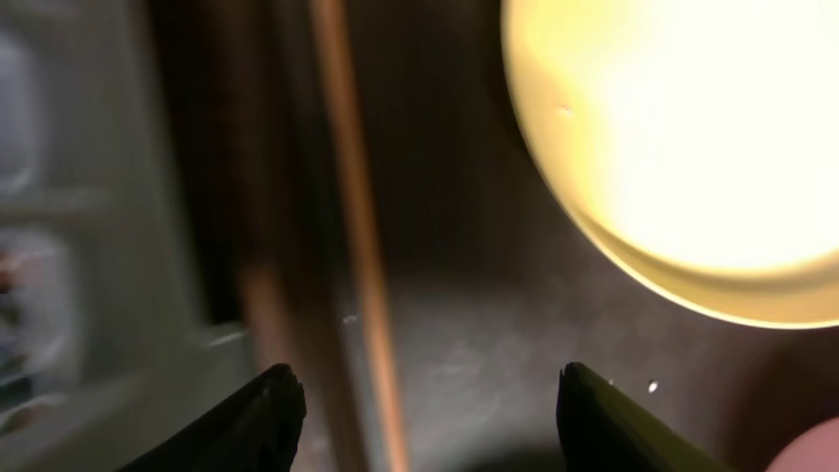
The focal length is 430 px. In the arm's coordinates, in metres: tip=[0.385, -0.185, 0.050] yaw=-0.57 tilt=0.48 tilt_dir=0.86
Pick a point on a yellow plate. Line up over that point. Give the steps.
Yellow plate: at (677, 91)
Where the gripper would land: (409, 336)
Error right in the image ≈ 0.093 m
Error up in the image ≈ 0.086 m
Image right, in the arm's axes = (cos(yaw), sin(yaw)) = (cos(-0.57), sin(-0.57)) = (0.842, -0.540)
Image up, in the arm's axes = (-sin(yaw), cos(yaw)) = (0.540, 0.842)
Move = error right × image right + error up × image up = 0.093 × (0.842, -0.540) + 0.086 × (0.540, 0.842) = (0.125, 0.022) m
Target = tip + move = (0.385, -0.185) + (0.125, 0.022) = (0.510, -0.163) m
Length of the move = √(0.125² + 0.022²) = 0.127 m
Already lined up (within 0.02 m)? 0.127 ≥ 0.02, so no
